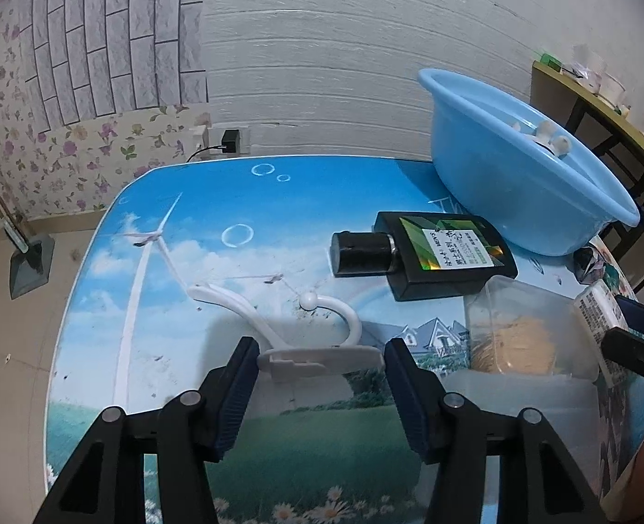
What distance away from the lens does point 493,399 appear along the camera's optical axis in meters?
0.094

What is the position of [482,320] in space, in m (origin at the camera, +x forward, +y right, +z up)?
(0.136, 0.089, -0.032)

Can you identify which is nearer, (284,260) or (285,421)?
(285,421)

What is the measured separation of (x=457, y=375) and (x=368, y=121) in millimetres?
736

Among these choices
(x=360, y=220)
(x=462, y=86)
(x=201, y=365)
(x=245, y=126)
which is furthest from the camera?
(x=245, y=126)

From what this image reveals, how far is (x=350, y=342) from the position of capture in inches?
5.38

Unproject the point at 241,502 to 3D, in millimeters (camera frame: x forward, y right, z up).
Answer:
(83, -34, -101)

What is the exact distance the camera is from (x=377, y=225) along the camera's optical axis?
0.583ft

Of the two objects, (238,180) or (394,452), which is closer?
(394,452)

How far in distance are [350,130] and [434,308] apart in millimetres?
683

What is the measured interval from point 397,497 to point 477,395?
58mm

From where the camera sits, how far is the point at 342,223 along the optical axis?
0.646 feet

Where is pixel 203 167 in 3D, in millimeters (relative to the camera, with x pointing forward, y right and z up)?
(232, -108, 87)

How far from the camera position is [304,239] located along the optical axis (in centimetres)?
18.3

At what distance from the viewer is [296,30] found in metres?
0.487

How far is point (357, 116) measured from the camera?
2.241 ft

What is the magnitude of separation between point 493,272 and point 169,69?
2.550ft

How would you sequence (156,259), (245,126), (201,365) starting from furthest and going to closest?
(245,126)
(156,259)
(201,365)

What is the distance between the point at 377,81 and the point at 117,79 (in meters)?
0.694

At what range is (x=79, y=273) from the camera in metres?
0.146

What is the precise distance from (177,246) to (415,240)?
0.150 meters

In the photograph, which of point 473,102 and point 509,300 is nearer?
point 509,300

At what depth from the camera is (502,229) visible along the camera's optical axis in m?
0.194
